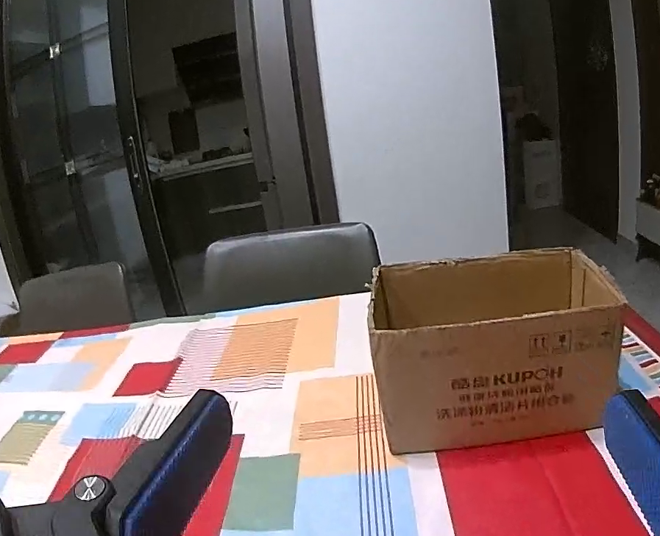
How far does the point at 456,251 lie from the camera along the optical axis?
62.76 inches

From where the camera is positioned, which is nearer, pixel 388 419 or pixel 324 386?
pixel 388 419

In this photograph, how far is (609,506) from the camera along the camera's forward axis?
11.76 inches

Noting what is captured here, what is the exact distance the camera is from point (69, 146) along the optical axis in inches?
64.43

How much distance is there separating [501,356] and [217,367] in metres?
0.449

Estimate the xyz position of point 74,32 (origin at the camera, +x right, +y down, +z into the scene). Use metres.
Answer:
(-1.102, -0.932, 1.464)

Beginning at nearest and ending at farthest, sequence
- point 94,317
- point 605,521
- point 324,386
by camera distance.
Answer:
point 605,521
point 324,386
point 94,317

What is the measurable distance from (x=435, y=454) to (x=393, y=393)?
92mm

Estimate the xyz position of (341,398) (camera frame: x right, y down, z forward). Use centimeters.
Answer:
(1.0, 16.1, 54.6)

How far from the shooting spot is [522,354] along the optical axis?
14.24 inches

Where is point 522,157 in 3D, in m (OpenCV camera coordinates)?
(1.536, -0.909, 3.362)

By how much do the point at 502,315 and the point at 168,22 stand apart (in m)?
3.799

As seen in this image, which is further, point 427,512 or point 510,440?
point 510,440

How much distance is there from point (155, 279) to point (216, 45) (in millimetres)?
2402

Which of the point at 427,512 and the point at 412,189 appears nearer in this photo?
the point at 427,512

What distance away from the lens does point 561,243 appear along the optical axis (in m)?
2.761

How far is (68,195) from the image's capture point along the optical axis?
5.612 feet

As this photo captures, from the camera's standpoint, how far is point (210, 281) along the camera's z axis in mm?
924

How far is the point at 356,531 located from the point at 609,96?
2.960 m

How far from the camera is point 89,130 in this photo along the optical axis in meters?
1.610

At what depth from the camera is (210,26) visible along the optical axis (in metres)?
3.250

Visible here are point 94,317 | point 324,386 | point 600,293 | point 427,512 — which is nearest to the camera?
point 427,512

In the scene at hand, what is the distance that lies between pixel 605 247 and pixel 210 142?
128.44 inches
